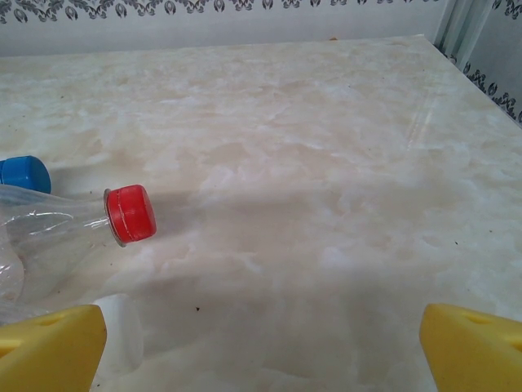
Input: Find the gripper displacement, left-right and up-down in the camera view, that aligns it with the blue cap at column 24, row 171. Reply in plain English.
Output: Slide 14.3 centimeters to the left and 0.4 centimeters up.
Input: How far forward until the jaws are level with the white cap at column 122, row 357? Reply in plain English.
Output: Roughly 2.4 centimeters ahead of the tips.
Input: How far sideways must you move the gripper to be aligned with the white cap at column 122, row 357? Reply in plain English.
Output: Roughly 5.9 centimeters to the left for the white cap at column 122, row 357.
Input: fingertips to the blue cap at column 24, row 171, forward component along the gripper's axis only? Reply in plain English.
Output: 11.2 centimeters or so.
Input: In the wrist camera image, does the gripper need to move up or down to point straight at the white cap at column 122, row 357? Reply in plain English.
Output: Move the hand down.
